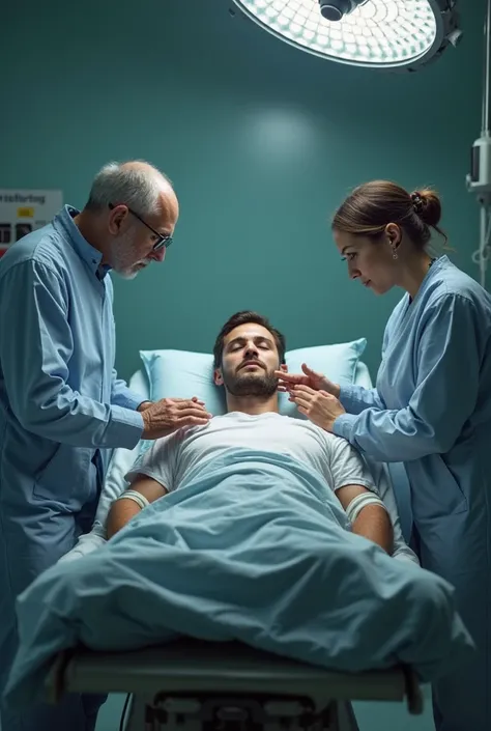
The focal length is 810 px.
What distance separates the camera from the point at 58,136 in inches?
110

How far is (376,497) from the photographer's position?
1.96 metres

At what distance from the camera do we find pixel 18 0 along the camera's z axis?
277cm

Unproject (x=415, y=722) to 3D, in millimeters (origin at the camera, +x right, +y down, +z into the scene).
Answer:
(457, 956, 2160)

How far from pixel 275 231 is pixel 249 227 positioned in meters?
0.09

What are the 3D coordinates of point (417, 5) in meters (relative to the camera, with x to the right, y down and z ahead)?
(0.33, -0.69, 1.56)

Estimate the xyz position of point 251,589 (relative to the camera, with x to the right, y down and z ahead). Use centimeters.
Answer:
(1, 36, 128)

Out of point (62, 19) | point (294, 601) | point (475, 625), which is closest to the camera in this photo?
point (294, 601)

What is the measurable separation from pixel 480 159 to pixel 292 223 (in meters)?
0.77

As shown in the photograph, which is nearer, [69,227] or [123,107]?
[69,227]

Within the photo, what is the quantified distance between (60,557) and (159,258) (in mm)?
763

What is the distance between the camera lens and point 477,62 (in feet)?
9.26

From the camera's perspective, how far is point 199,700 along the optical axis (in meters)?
1.30

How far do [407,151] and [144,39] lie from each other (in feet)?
3.29

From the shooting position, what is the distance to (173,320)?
2.89 m

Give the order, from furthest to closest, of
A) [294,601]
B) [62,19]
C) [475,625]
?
1. [62,19]
2. [475,625]
3. [294,601]

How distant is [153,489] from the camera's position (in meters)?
2.03

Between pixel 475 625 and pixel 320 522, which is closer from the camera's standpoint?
pixel 320 522

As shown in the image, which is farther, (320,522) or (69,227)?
(69,227)

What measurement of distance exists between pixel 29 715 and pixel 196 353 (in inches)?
54.3

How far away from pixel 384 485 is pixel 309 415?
27 cm

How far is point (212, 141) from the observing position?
2.85m

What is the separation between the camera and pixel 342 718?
1.74 meters
